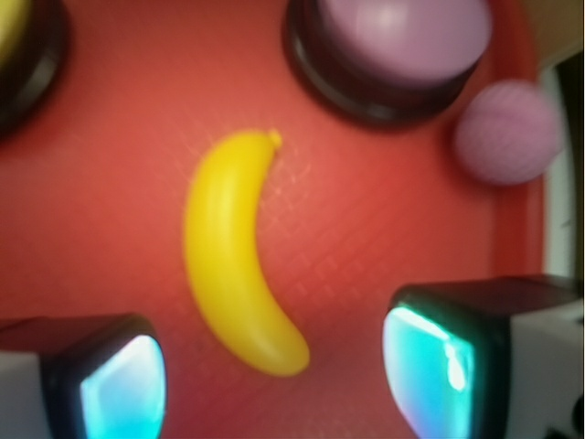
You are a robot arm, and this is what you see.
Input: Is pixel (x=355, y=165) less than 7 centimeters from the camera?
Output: No.
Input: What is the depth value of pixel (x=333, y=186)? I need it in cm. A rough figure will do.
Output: 13
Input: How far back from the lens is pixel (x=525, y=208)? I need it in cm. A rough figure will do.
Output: 12
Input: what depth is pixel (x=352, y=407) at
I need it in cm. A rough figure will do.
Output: 12
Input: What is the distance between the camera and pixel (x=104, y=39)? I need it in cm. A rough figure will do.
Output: 12
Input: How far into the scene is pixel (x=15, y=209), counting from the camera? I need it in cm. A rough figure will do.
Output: 11
